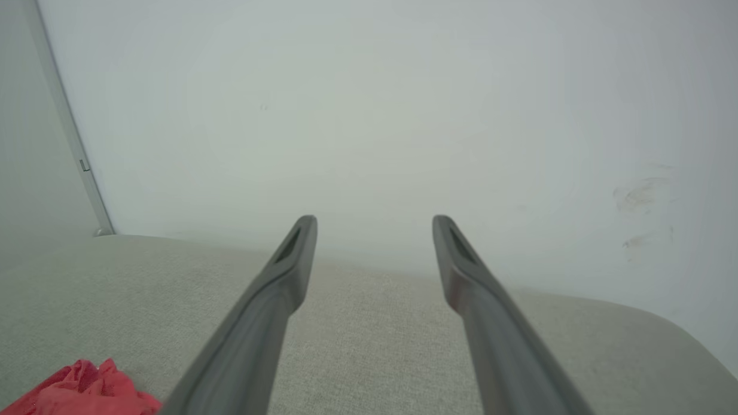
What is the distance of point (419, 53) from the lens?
1.727 feet

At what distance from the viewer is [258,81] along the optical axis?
63.7 cm

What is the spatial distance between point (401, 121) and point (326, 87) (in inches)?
6.71

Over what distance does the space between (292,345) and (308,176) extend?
1.391ft

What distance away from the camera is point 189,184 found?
0.804 m

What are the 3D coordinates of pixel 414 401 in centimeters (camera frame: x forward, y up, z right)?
(26.8, -17.9, 4.2)

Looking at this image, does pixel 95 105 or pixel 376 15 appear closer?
pixel 376 15

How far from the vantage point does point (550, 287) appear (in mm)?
607

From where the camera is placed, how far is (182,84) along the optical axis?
0.698m

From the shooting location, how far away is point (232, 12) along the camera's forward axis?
60.0 centimetres

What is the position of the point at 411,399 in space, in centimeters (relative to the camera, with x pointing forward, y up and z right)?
(27.0, -17.8, 3.9)

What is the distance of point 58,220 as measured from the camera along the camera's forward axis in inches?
33.36

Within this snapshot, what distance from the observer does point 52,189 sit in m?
0.821

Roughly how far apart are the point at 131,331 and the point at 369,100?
521mm

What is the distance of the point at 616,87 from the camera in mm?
456

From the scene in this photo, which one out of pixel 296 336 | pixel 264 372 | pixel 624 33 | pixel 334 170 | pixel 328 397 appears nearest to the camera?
pixel 264 372

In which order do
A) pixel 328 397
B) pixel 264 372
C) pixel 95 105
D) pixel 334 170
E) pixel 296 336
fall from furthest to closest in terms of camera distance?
pixel 95 105 → pixel 334 170 → pixel 296 336 → pixel 328 397 → pixel 264 372

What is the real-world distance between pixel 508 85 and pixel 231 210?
70.7 centimetres

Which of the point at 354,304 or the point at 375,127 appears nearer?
the point at 354,304

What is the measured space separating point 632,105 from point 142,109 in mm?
1073

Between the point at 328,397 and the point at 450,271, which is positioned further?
the point at 328,397

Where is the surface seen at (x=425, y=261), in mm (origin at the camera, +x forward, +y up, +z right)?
(669, -121, 129)

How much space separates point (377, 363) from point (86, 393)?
0.249 m
